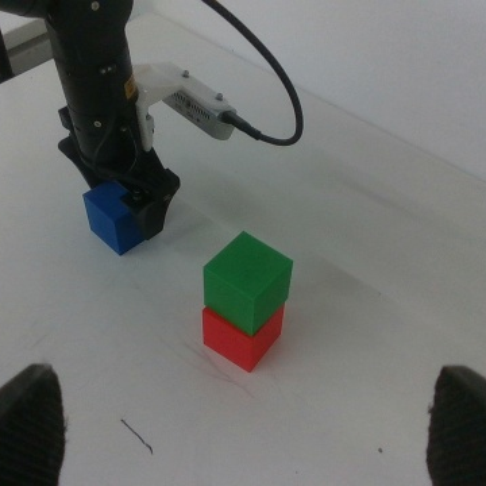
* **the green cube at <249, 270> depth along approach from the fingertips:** 0.326 metres
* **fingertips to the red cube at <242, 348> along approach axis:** 0.337 metres
